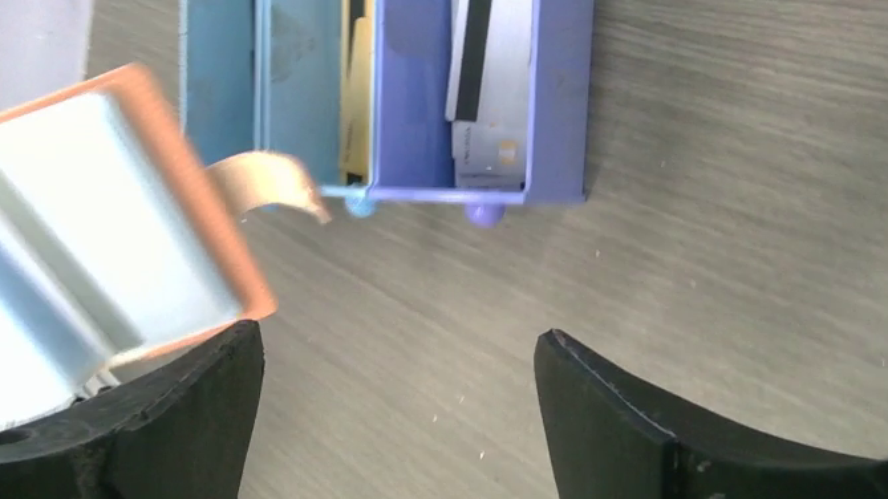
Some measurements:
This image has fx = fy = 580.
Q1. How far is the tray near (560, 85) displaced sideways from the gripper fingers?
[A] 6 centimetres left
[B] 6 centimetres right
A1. B

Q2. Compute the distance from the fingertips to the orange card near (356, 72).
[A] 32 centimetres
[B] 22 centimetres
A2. B

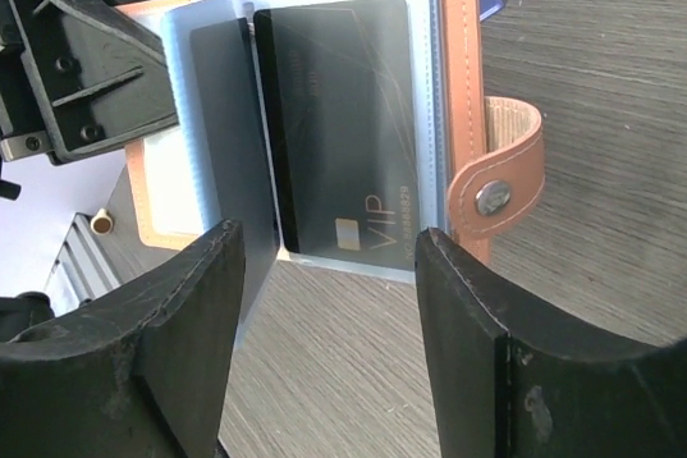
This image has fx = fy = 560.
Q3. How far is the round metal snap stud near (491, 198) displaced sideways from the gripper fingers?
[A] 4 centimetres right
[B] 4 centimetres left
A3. A

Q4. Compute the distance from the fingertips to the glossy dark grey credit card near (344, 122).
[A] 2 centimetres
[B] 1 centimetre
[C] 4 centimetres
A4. C

